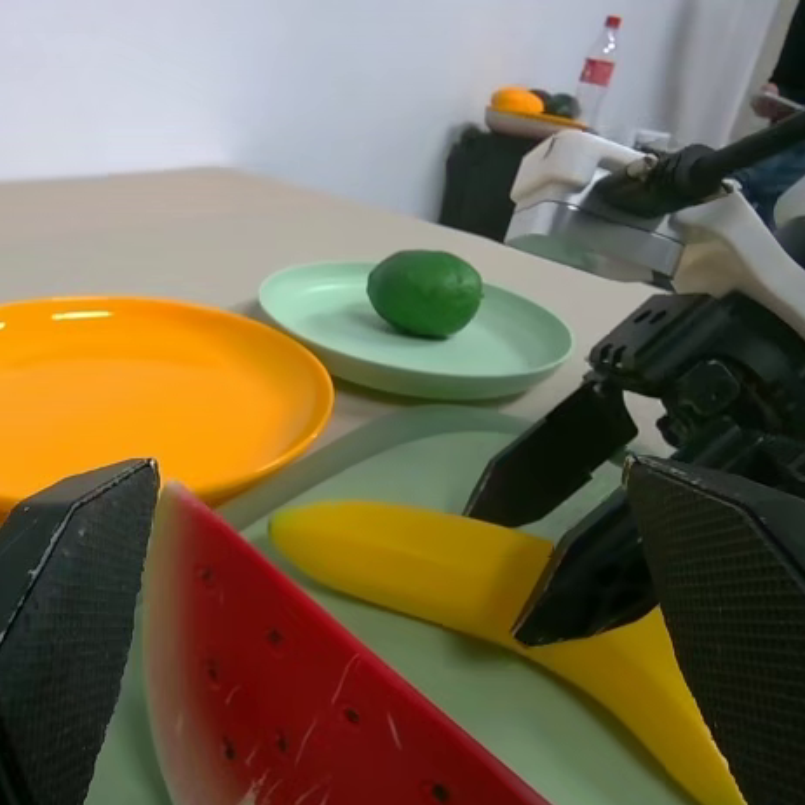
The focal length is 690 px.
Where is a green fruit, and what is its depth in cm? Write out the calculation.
Location: (426, 291)
Endpoints: (368, 294), (481, 294)
Size in the image = 481 - 368 = 113 px
Real size ≈ 6.9 cm
Distance from the camera = focal length × real size / size in the image = 690 × 6.9 / 113 = 42.1 cm
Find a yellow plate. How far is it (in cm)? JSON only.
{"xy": [0, 410], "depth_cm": 30.5}
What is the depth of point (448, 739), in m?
0.097
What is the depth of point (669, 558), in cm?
9.2
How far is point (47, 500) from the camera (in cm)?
7.7
